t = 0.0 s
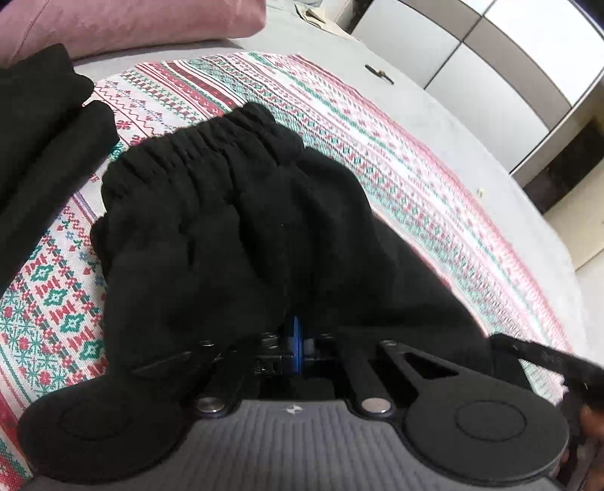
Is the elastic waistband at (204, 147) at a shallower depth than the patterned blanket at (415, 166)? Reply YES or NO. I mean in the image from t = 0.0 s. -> YES.
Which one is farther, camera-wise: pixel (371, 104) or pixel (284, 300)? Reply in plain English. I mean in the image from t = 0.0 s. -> Pixel (371, 104) is the more distant one.
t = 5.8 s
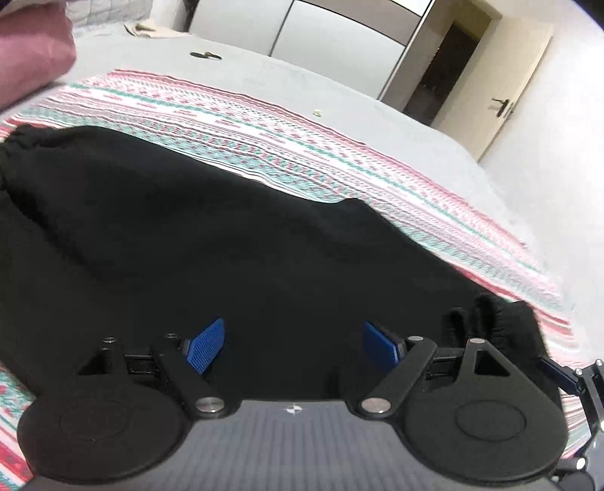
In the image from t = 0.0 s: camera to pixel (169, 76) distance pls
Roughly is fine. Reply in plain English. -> Maybe 217 mm.
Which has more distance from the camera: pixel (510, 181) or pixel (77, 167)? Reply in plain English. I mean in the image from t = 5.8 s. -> Pixel (510, 181) is further.
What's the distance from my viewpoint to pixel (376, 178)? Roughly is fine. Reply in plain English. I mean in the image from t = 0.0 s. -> Its depth is about 256 mm.
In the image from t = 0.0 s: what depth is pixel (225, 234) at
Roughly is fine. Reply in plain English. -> I'd estimate 121 mm.
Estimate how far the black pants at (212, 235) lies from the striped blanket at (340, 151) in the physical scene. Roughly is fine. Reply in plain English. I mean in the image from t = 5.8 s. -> My estimate is 275 mm.
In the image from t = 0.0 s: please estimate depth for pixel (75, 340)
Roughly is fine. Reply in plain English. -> It's roughly 97 mm from the lens.
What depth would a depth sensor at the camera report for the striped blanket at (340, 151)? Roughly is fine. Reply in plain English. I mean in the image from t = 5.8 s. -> It's 384 mm away.
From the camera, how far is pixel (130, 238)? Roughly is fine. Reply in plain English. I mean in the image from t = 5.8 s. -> That's 153 mm.
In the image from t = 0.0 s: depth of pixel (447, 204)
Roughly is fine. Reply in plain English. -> Close to 314 mm.
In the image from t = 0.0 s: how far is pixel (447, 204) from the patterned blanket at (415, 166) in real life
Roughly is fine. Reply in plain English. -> approx 65 mm
